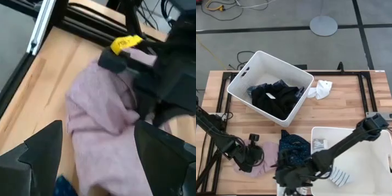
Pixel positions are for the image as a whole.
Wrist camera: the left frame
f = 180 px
the pink garment near (x=103, y=119) forward offset from the gripper tips along the gripper's pointing direction - 12 centimetres
the pink garment near (x=103, y=119) left or right of hand - right
